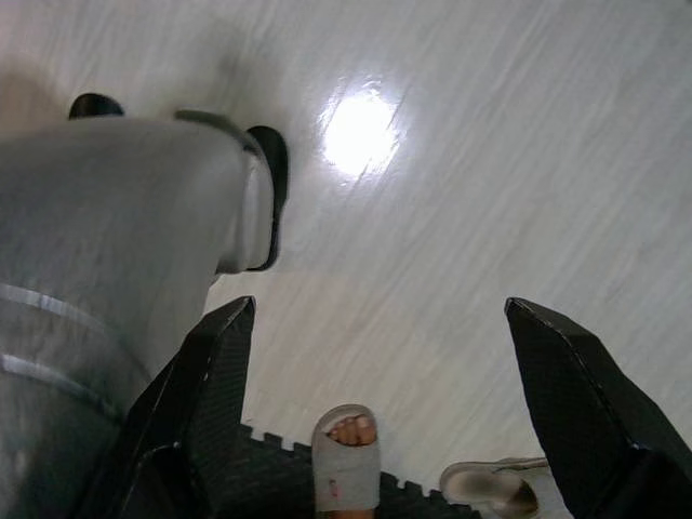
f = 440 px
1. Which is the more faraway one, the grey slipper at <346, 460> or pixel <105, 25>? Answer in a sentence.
In terms of distance to the camera, between the grey slipper at <346, 460> and pixel <105, 25> the larger belongs to the grey slipper at <346, 460>.
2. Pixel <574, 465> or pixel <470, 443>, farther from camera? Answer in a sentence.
Between pixel <470, 443> and pixel <574, 465>, the one that lies farther from the camera is pixel <470, 443>.
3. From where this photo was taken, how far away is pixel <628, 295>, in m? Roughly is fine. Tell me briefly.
Pixel <628, 295> is at a depth of 0.63m.
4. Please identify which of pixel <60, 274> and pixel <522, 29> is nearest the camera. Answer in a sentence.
Comparing pixel <60, 274> and pixel <522, 29>, the smaller distance from the camera belongs to pixel <60, 274>.
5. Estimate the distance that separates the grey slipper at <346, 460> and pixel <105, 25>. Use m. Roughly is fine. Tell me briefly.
Straight-line distance, the grey slipper at <346, 460> to pixel <105, 25>: 0.66m.
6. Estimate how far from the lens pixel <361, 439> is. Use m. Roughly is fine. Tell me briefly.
In camera coordinates, pixel <361, 439> has a depth of 0.67m.
